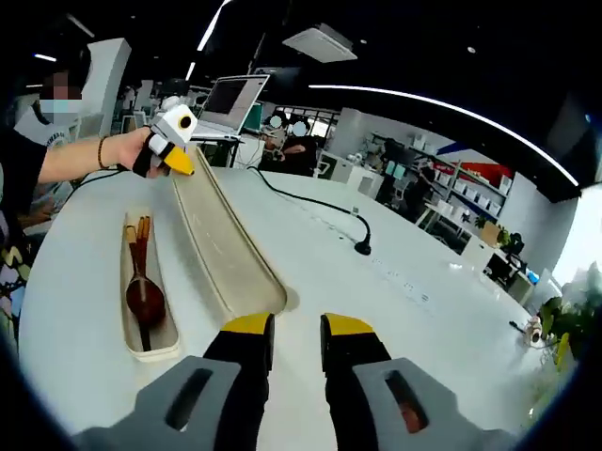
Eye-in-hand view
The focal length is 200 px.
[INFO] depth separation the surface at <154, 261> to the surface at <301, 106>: 543.4 centimetres
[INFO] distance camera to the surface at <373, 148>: 493.4 centimetres
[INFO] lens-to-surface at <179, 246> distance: 24.4 centimetres
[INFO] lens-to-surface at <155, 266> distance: 19.3 centimetres
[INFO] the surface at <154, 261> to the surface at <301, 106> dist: 668.4 centimetres
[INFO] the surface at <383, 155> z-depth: 354.7 centimetres
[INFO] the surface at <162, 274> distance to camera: 19.0 centimetres
